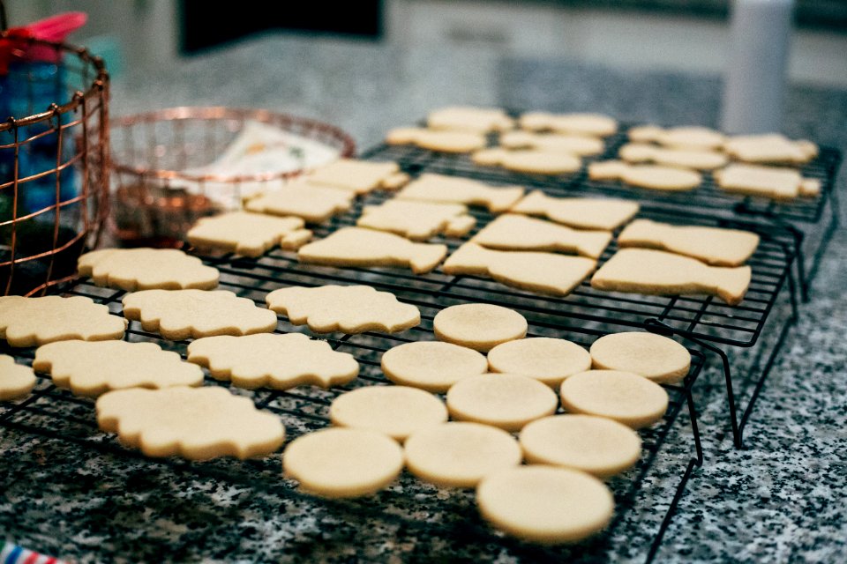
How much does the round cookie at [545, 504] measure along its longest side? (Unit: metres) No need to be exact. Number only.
0.06
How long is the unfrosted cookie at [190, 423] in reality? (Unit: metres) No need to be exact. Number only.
0.09
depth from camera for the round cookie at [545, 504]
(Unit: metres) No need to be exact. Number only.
0.66
